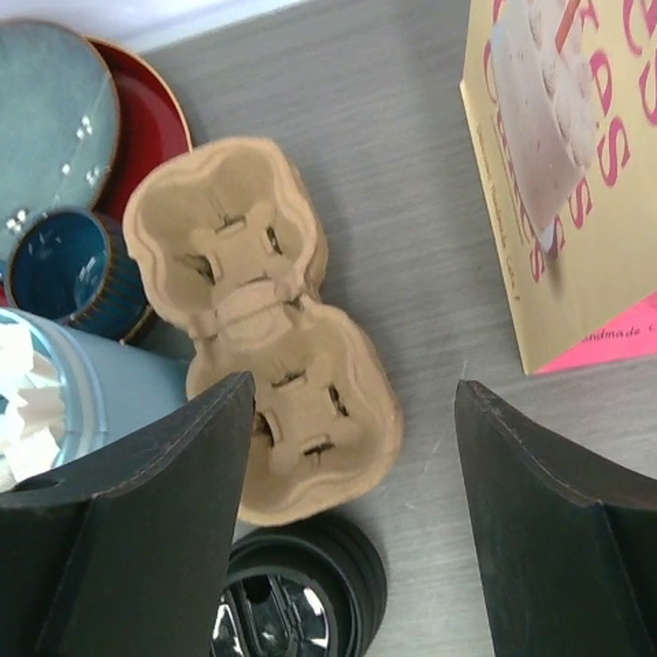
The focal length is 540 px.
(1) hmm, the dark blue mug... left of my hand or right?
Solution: Left.
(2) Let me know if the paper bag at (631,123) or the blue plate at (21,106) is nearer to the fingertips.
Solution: The paper bag.
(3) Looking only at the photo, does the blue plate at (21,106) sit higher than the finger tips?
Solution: Yes.
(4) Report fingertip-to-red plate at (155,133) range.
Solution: About 34.5 cm.
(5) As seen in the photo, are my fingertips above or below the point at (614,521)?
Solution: Above.
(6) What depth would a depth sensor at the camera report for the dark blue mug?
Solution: About 37.3 cm.
